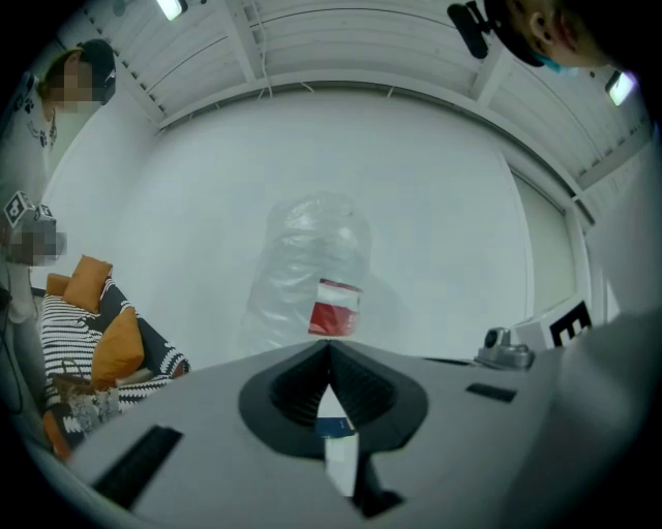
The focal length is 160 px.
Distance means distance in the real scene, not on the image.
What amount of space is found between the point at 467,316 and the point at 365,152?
864 millimetres

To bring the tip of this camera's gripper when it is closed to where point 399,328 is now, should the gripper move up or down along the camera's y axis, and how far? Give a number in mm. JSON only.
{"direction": "down", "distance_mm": 171}

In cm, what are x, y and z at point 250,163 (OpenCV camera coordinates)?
(-43.6, -55.0, 71.8)

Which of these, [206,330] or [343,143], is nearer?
[206,330]

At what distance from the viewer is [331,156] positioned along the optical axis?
0.681 meters

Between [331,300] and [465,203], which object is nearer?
[331,300]

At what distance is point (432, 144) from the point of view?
2.190 ft

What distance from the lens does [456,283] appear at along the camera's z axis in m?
0.506

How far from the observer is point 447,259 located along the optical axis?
52.9cm

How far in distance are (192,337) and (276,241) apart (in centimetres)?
69.5

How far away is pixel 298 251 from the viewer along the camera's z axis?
0.276m

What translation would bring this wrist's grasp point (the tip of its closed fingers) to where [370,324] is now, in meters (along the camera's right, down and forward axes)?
(0.130, 0.157, 0.392)

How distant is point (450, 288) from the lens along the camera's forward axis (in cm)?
50.5

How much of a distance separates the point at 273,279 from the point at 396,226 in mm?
502

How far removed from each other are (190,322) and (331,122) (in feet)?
4.335

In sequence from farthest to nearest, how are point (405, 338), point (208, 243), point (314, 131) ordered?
point (314, 131), point (208, 243), point (405, 338)

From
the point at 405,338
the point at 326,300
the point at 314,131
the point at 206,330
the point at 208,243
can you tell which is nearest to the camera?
the point at 326,300

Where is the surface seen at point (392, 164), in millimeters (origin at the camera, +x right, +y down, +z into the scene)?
(297, -473, 644)

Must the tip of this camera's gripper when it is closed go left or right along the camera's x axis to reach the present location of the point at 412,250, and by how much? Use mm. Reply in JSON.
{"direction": "right", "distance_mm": 301}

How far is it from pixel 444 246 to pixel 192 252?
3.743 ft

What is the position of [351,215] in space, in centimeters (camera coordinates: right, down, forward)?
(4.3, -9.9, 31.2)

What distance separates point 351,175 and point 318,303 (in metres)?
0.617

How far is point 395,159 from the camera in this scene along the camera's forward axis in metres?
0.650

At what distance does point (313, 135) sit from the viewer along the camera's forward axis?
732mm

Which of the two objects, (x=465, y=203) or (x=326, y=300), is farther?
(x=465, y=203)

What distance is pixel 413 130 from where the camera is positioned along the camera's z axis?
700mm

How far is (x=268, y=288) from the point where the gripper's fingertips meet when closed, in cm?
20.3
